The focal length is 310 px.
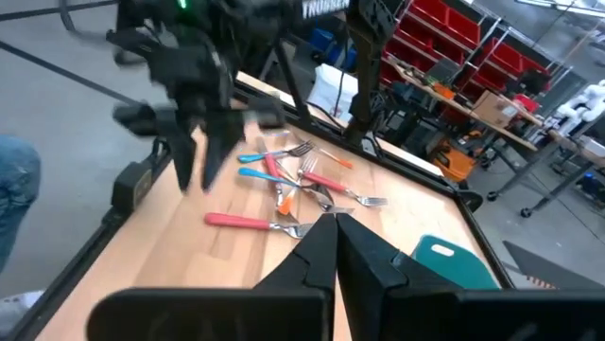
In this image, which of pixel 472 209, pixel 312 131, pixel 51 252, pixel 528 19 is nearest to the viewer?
pixel 312 131

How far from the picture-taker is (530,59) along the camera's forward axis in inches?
146.20

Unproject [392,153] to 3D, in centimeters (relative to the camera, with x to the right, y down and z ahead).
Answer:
(26.0, -5.1, 91.3)

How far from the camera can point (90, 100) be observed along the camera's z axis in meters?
1.82

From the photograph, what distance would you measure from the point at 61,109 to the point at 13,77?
33.9 centimetres

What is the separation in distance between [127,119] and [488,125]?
362.3 cm

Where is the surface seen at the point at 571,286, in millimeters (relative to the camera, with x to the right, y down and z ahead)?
(2413, 1048, 2752)

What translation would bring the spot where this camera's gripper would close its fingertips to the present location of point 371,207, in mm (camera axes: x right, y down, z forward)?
(131, 61, 555)

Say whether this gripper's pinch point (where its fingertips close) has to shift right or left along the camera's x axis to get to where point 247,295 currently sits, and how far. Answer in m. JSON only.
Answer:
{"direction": "left", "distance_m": 0.017}

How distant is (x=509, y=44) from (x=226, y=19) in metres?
4.45

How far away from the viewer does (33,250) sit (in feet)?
3.52

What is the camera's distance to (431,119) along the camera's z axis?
3.25 m

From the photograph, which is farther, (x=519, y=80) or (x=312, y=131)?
(x=519, y=80)

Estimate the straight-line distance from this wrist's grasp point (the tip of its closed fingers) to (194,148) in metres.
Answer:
0.28

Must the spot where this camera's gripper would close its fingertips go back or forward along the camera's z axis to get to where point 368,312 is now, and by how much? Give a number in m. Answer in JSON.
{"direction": "back", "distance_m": 0.040}

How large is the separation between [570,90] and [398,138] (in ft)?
10.14

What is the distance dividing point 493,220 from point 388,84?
178.2cm

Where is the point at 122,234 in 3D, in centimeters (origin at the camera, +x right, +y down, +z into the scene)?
(-22.0, 7.6, 36.4)

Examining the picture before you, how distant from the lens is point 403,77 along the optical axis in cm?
293.3

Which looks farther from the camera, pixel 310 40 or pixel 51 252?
pixel 310 40

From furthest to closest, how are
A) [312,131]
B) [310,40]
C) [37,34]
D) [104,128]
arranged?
[310,40], [37,34], [104,128], [312,131]

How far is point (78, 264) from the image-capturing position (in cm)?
31.8

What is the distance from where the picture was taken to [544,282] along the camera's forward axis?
102.38 inches

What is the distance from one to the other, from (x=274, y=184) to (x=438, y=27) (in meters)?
3.57

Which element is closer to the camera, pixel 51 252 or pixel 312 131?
pixel 312 131

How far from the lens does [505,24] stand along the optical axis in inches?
155.57

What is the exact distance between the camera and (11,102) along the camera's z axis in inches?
61.24
